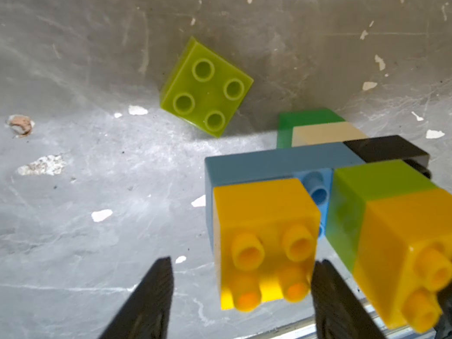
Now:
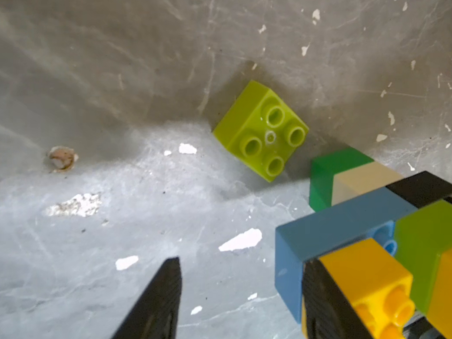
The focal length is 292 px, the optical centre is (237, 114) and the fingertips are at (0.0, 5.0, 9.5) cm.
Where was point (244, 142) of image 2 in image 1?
[174, 99]
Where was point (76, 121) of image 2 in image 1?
[24, 91]
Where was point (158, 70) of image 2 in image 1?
[90, 36]
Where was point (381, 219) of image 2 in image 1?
[317, 165]
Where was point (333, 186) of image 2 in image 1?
[292, 138]
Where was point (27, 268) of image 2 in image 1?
[15, 218]
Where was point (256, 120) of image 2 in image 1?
[184, 76]
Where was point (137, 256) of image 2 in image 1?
[110, 209]
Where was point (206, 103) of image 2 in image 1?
[147, 65]
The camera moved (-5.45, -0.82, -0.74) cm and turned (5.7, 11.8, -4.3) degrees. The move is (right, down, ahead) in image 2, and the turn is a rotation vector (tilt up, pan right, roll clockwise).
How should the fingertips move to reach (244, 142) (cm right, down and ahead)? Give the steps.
In image 1: (174, 99)
Lens distortion: small
With the camera's turn undone = (174, 99) rotated by (-5.7, -11.8, 4.3) degrees = (108, 121)
Shift in x = 108 − 244 = -136 px
Pixels from centre = 108 − 237 = -129 px
Depth = (focal length × move right − pixels from centre × move ahead) / shift = (292 × (-5.45) − (-129) × (-0.74)) / (-136) = (-1591.4 − 95.46) / (-136) = -1686.86 / (-136) = 12.4 cm
Right of the camera = (x − centre x) × depth / focal length = (244 − 237) × 12.4 / 292 = 0.3 cm
Down from the camera = (y − centre y) × depth / focal length = (142 − 114) × 12.4 / 292 = 1.2 cm
Offset = (right, down, depth) − fingertips = (0.3, 1.2, 12.4) − (0.0, 5.0, 9.5) = (0.3, -3.8, 2.9) cm
Would closing now pinch that exact spot? no
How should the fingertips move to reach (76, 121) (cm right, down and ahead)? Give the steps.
In image 1: (24, 91)
Lens distortion: small
With the camera's turn undone = (24, 91) rotated by (-5.7, -11.8, 4.3) degrees = (-82, 97)
Shift in x = -82 − 76 = -158 px
Pixels from centre = -82 − 237 = -319 px
Depth = (focal length × move right − pixels from centre × move ahead) / shift = (292 × (-5.45) − (-319) × (-0.74)) / (-158) = (-1591.4 − 236.06) / (-158) = -1827.46 / (-158) = 11.6 cm
Right of the camera = (x − centre x) × depth / focal length = (76 − 237) × 11.6 / 292 = -6.4 cm
Down from the camera = (y − centre y) × depth / focal length = (121 − 114) × 11.6 / 292 = 0.3 cm
Offset = (right, down, depth) − fingertips = (-6.4, 0.3, 11.6) − (0.0, 5.0, 9.5) = (-6.4, -4.7, 2.1) cm
Would closing now pinch that exact spot? no
